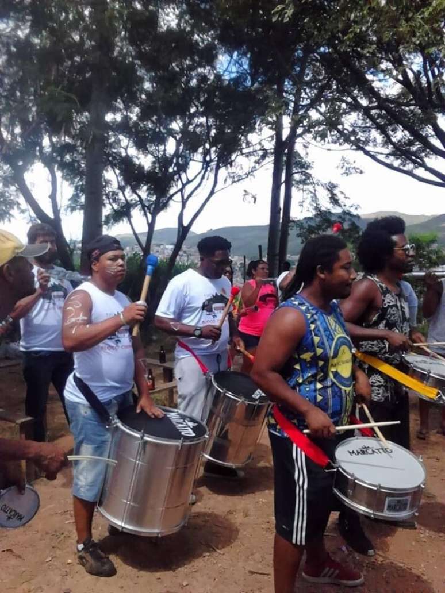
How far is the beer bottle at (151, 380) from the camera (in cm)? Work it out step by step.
Endpoints: (149, 369), (152, 390)
Actual span ≈ 23.3 cm
Span in the image = √((152 − 149)² + (390 − 369)²) = 21 px
Focal length ≈ 540 px
Depth = focal length × actual span / span in the image = 540 × 23.3 / 21 = 599.1 cm
